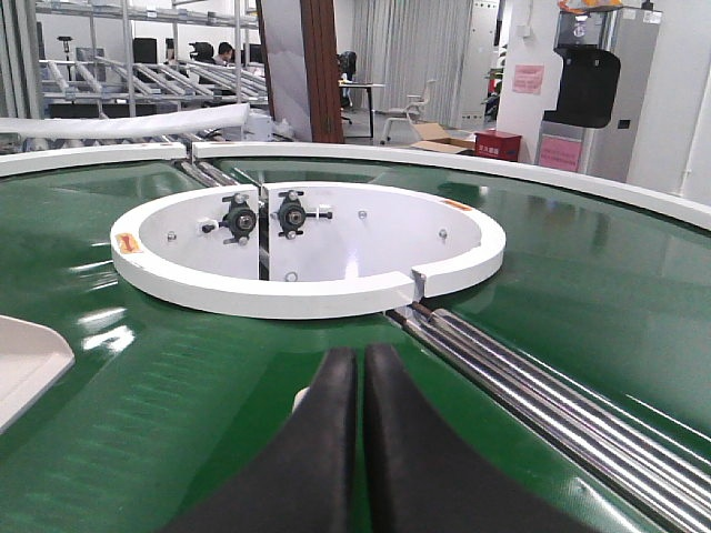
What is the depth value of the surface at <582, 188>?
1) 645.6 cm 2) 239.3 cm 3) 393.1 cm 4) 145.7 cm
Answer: 4)
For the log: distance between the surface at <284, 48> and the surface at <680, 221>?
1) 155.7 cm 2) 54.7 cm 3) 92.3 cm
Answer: 1)
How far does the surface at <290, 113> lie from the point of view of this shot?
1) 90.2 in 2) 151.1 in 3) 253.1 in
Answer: 1)
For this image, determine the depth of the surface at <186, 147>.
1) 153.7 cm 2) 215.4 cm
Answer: 1)
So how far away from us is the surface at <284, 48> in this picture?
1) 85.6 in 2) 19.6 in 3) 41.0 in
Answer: 1)
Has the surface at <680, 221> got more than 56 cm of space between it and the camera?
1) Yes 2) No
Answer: 1)
